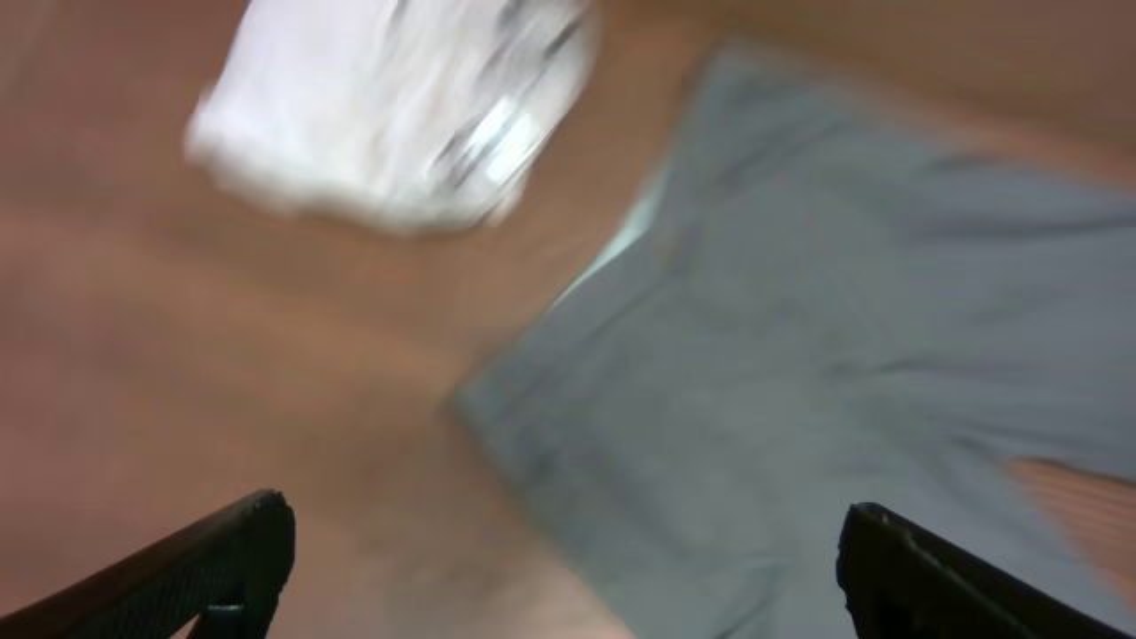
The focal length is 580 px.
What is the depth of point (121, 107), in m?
0.52
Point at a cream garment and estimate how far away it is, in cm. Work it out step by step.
Position in the image: (391, 105)
Endpoints: (192, 116), (563, 116)
Size in pixels = 563 - 192 = 371 px
Actual size ≈ 29.9 cm
Distance = focal length * actual size / size in pixels = 580 * 29.9 / 371 = 46.7 cm
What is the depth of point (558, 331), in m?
0.49
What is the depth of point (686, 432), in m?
0.48
